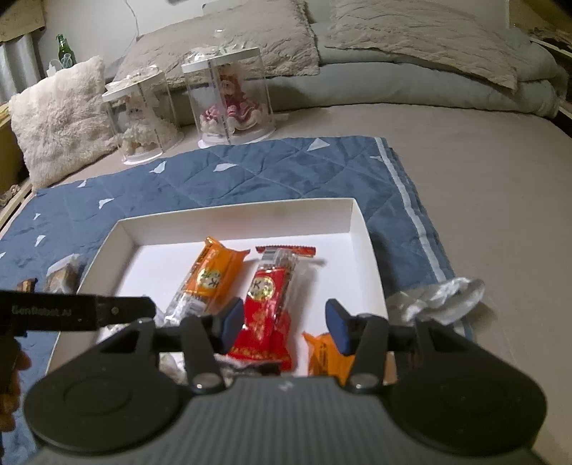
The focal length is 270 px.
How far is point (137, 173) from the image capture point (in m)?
0.51

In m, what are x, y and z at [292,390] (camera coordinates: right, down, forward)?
(0.001, 0.034, 0.054)

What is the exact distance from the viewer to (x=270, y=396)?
5.2 cm

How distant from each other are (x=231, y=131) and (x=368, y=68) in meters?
0.46

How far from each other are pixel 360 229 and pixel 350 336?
0.19 metres

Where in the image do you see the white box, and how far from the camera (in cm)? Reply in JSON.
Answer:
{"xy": [364, 229], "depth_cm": 24.8}

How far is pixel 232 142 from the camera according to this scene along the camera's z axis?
0.56 meters

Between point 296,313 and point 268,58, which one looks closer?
point 296,313

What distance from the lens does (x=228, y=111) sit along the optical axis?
0.53m

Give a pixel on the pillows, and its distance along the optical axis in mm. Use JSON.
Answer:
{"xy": [422, 39], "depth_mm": 558}

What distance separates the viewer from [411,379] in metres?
0.05

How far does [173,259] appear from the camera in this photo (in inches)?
12.66

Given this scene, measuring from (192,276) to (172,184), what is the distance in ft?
0.85

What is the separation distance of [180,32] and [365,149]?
0.81 meters

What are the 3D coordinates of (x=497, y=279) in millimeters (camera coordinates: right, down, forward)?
(258, 45, 248)

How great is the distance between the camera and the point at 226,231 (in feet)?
1.06

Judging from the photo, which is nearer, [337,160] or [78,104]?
[337,160]

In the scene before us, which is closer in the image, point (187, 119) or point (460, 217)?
point (460, 217)

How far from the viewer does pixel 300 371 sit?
21.0 centimetres
